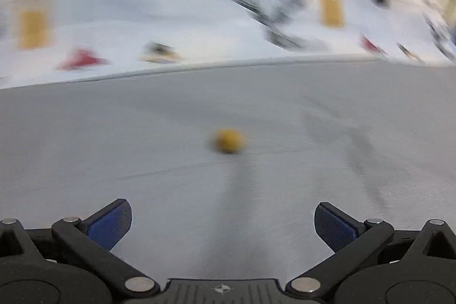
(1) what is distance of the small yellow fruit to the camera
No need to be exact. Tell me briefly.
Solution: That's 12 inches.
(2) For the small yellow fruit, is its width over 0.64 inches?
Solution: yes
